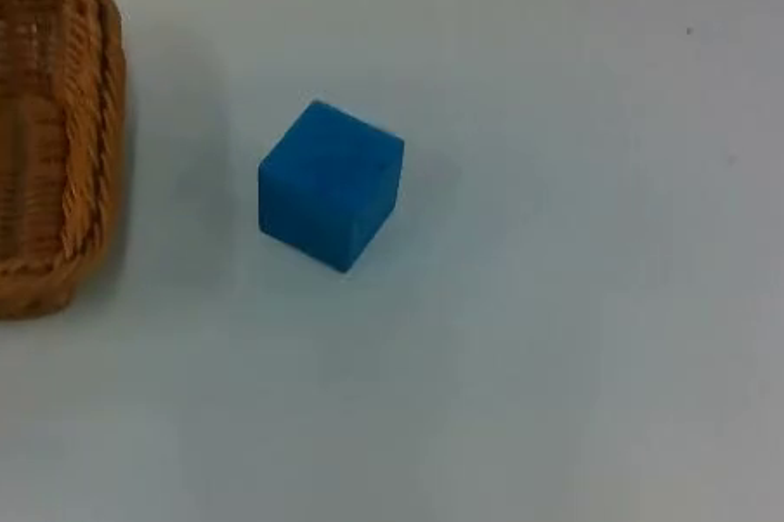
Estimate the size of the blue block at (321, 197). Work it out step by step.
Real size: about 6.6 cm
Edge pixels: (296, 247), (360, 120)
Apparent size = sqrt((360 - 296)^2 + (247 - 120)^2) = 142 px
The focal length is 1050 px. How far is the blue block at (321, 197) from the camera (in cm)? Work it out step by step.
Depth = focal length * real size / apparent size = 1050 * 6.6 / 142 = 48.8 cm
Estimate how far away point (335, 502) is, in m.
0.446
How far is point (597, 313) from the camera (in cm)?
49.5
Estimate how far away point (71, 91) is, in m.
0.534
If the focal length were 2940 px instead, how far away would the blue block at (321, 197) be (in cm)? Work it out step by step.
Depth = focal length * real size / apparent size = 2940 * 6.6 / 142 = 136.6 cm
